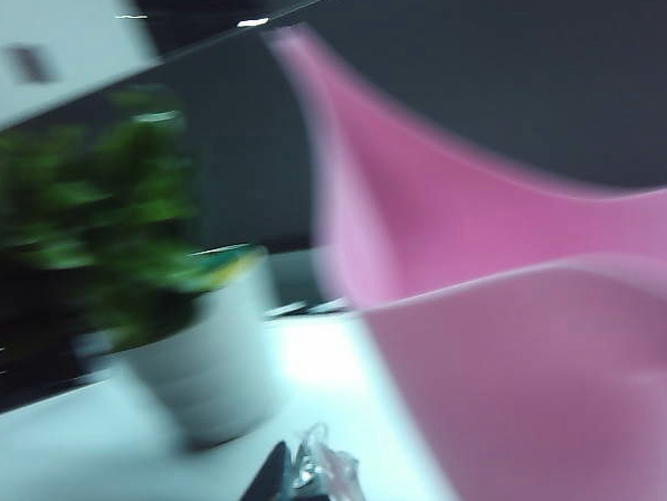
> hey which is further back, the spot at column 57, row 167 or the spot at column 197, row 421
spot at column 197, row 421
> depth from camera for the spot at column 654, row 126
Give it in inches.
20.2
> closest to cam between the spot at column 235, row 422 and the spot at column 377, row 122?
spot at column 377, row 122
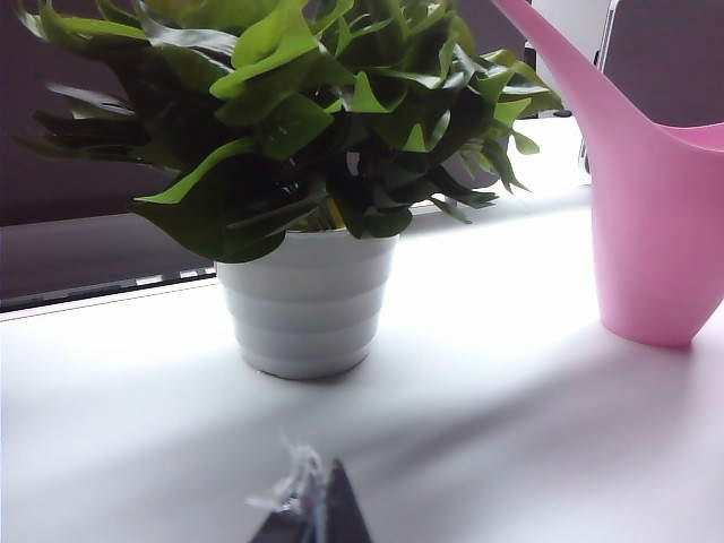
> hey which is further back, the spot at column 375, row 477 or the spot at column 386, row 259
spot at column 386, row 259
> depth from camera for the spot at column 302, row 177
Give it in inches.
11.4
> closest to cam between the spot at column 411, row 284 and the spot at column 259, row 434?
spot at column 259, row 434
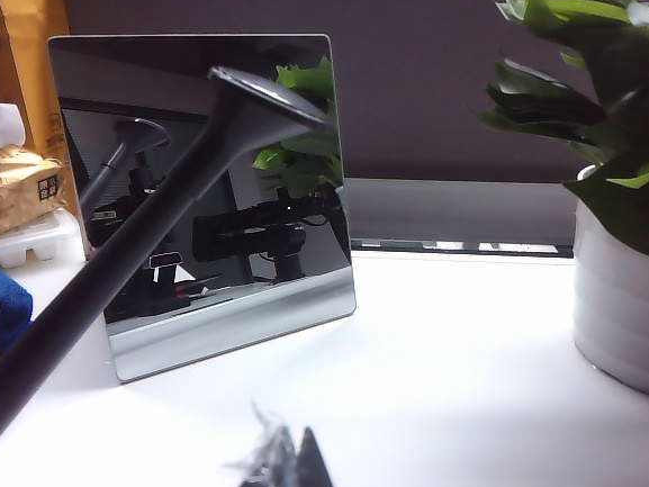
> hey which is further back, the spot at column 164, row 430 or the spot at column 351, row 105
spot at column 351, row 105
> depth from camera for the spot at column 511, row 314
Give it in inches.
17.8
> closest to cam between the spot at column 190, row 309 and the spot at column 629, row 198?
spot at column 629, row 198
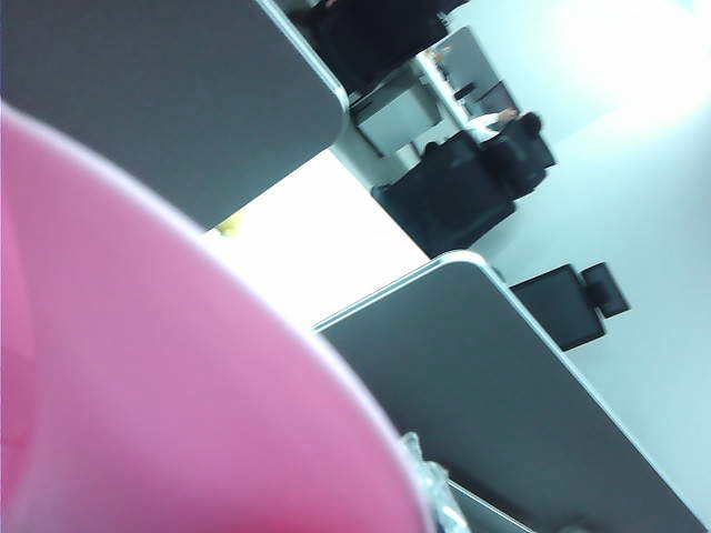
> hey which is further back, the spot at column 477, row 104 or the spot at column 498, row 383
spot at column 477, row 104
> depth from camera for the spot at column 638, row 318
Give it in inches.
132.2
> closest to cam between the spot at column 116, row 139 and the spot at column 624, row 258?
spot at column 116, row 139
